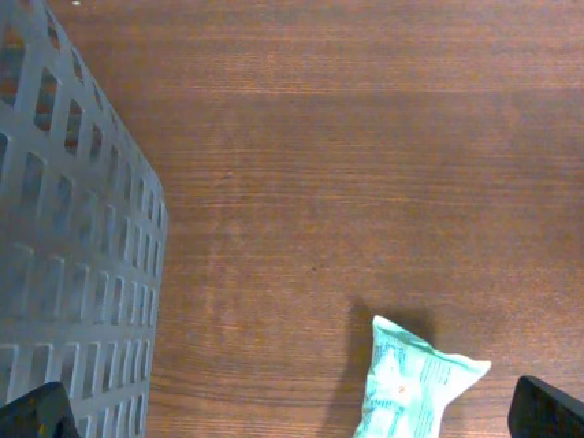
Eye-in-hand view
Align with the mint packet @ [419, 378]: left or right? Relative to the end effector, the mint packet @ [419, 378] falls on the right.
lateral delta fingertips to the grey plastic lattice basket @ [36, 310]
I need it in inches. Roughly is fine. Compared with the fingertips, the grey plastic lattice basket @ [36, 310] sits off to the side by 4 in to the left.
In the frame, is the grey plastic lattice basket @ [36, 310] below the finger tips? No.
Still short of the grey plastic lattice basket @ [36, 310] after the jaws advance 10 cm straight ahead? no
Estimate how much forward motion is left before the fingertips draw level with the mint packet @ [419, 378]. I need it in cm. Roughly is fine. The approach-axis offset between the TCP and the mint packet @ [419, 378] is 17 cm.
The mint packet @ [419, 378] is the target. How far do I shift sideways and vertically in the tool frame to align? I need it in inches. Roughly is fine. Aligning the claw with the mint packet @ [419, 378] in the tool frame takes 3 in to the right and 6 in down.
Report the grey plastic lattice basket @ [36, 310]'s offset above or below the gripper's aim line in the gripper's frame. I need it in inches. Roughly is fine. In the gripper's frame, the vertical correction needed to align with the grey plastic lattice basket @ [36, 310] is 1 in down.
